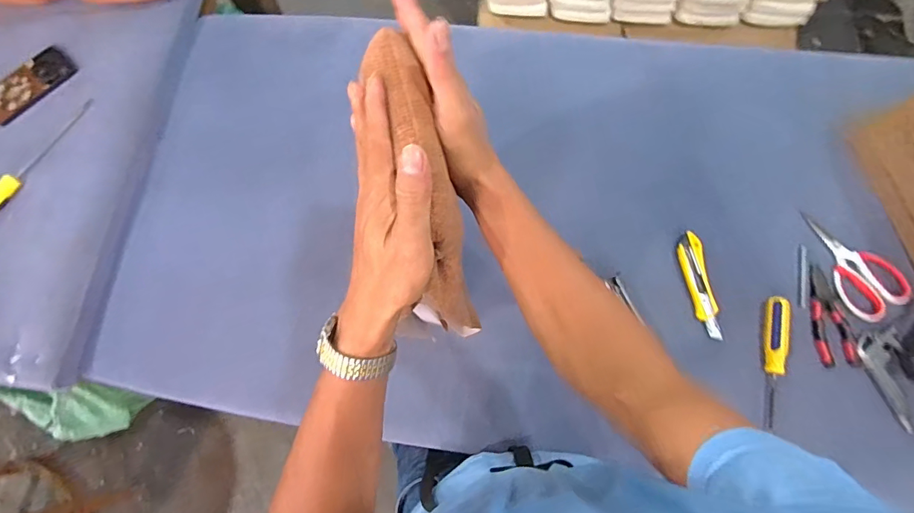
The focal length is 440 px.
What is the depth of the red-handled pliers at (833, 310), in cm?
66.7
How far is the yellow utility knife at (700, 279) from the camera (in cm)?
69.2
